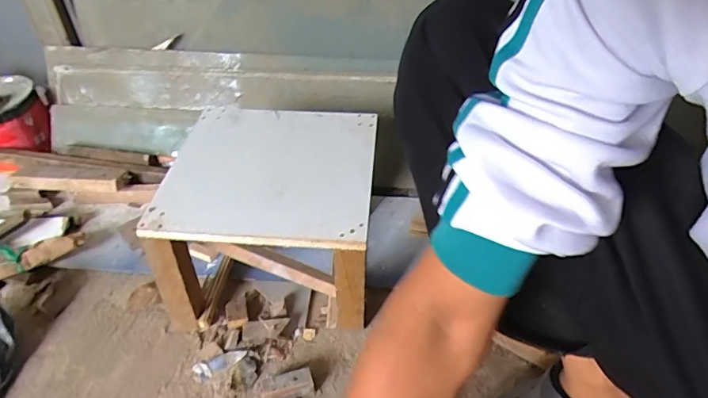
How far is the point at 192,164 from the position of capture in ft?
2.21

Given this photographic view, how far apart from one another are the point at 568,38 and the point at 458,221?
0.386ft

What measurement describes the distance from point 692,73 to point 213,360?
24.81 inches

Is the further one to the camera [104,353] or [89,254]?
[89,254]

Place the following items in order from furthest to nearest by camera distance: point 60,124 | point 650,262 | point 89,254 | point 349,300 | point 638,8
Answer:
point 60,124 > point 89,254 > point 349,300 > point 650,262 > point 638,8

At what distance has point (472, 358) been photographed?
0.32m

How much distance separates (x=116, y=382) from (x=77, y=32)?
658 millimetres

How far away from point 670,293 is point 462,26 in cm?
25.5

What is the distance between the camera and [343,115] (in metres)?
0.76

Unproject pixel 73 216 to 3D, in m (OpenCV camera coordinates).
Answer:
(-0.505, 0.032, 0.829)

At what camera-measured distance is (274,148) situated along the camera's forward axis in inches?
27.98

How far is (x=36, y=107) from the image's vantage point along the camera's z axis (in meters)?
0.86

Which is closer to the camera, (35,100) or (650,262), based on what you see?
(650,262)

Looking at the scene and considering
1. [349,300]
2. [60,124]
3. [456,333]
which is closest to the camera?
[456,333]

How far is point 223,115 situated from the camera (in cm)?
74.6

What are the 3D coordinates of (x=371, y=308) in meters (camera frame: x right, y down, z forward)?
(0.028, 0.174, 0.730)

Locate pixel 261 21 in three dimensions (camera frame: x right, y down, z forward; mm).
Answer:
(-188, -361, 938)

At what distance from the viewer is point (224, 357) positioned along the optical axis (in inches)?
25.57

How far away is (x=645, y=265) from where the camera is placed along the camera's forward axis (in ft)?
1.15

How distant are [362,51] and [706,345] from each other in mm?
725

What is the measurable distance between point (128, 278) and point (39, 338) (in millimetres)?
146

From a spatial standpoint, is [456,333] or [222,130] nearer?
[456,333]

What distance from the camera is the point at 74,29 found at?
87.8 cm
